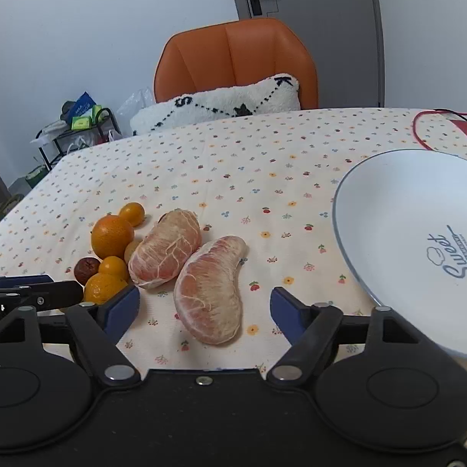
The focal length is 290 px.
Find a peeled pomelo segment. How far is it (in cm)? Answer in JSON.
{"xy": [207, 302], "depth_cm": 17.8}
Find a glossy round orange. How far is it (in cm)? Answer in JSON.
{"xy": [112, 234], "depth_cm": 22.7}
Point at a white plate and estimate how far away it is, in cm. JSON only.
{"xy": [415, 217], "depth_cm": 19.2}
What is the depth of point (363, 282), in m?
0.13
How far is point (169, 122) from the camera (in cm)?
71.4
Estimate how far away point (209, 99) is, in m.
0.71
